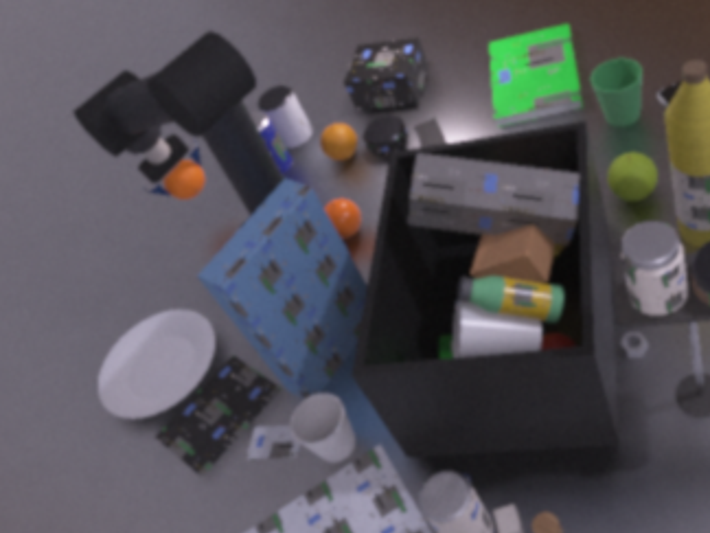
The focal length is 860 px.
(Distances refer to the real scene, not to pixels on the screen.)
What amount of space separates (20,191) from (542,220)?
4.425 feet

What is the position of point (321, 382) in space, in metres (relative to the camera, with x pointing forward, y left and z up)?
(1.349, 0.051, -0.181)

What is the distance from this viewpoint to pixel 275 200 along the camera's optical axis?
1.216 metres

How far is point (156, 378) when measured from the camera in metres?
1.497

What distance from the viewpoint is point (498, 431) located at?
3.709 ft

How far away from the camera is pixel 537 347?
3.553 feet

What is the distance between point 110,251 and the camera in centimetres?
177.3

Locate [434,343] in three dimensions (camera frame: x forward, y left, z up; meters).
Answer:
(1.331, -0.125, -0.120)

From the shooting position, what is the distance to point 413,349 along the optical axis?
1267mm

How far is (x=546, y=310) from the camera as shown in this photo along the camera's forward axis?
3.488 ft

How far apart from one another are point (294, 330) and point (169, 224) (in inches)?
23.35

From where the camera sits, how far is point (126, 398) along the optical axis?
4.878ft

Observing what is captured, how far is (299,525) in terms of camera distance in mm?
1221

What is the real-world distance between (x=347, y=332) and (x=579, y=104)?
61.2cm

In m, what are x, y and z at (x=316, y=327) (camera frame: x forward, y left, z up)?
(1.303, 0.055, -0.092)
